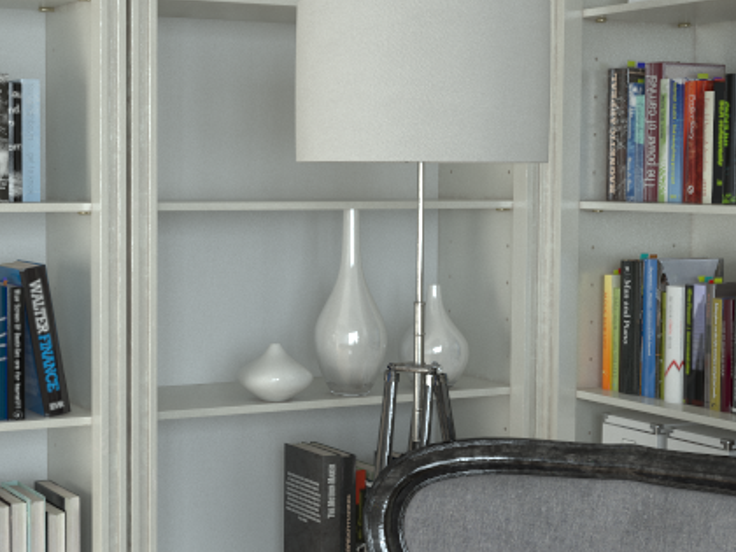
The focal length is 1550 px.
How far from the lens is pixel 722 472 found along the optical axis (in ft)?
7.82

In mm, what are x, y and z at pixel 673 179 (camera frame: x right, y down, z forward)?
(624, -198, 3235)

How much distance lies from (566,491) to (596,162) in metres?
1.13

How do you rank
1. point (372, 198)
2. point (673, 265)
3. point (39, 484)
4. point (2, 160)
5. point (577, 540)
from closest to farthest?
point (577, 540) < point (2, 160) < point (39, 484) < point (673, 265) < point (372, 198)

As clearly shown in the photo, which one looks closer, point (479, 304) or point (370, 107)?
point (370, 107)

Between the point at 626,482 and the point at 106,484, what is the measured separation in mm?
1007

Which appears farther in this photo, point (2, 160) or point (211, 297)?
point (211, 297)

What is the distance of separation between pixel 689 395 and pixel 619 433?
0.68ft

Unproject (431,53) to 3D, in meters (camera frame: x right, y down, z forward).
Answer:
(0.10, -0.35, 2.43)

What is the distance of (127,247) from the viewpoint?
2.93m

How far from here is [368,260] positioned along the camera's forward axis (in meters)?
3.62

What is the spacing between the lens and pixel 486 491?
8.12 feet

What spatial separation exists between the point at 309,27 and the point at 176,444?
47.2 inches

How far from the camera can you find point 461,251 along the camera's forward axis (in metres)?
3.62

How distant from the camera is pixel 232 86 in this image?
3411mm

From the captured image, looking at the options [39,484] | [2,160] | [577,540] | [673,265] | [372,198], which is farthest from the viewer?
[372,198]

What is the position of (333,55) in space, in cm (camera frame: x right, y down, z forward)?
(-6, -35, 249)

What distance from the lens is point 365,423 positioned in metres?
3.64

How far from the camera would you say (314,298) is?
3.55 metres

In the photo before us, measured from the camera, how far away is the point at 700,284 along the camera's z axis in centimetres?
322

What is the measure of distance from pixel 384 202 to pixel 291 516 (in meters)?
0.71

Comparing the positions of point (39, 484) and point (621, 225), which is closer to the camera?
point (39, 484)

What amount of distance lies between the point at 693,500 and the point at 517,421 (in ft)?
3.41
